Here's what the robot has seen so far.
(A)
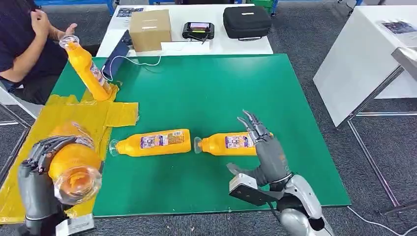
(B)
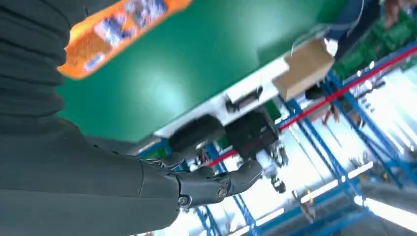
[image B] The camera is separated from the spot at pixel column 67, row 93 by four hundred thirty-three millimetres.
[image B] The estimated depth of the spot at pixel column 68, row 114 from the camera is four hundred ninety-eight millimetres.
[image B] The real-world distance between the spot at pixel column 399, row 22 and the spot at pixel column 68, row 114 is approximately three thousand two hundred millimetres.
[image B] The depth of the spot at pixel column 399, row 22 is two thousand three hundred nine millimetres.
